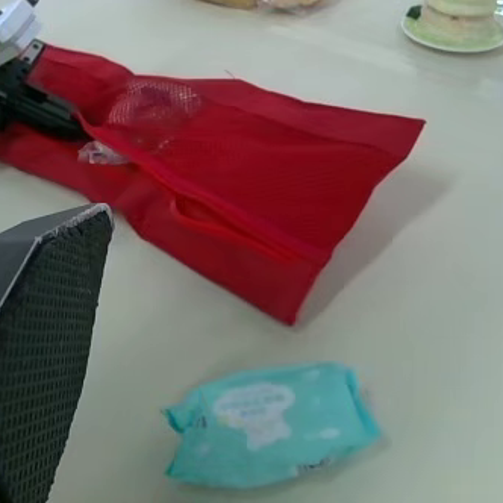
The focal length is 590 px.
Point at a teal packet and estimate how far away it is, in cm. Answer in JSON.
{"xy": [265, 426], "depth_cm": 27.9}
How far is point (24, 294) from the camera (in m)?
0.068
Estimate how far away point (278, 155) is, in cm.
44.1
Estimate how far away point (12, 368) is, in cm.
6.5
